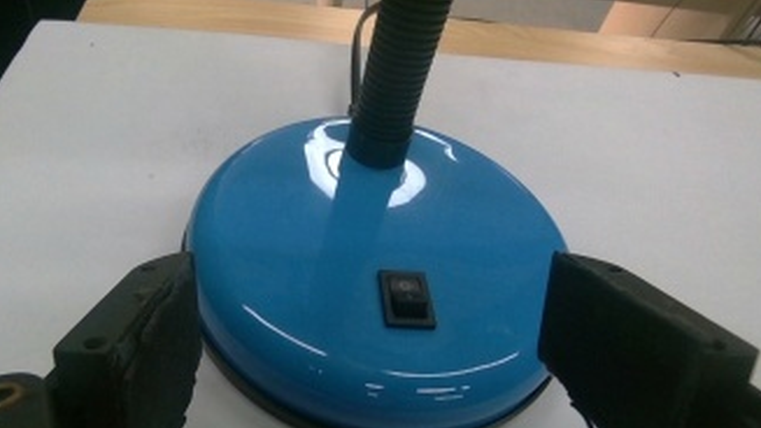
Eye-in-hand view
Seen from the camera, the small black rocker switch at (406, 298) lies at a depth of 152 millimeters.
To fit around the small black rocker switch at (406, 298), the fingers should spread 14 millimeters.
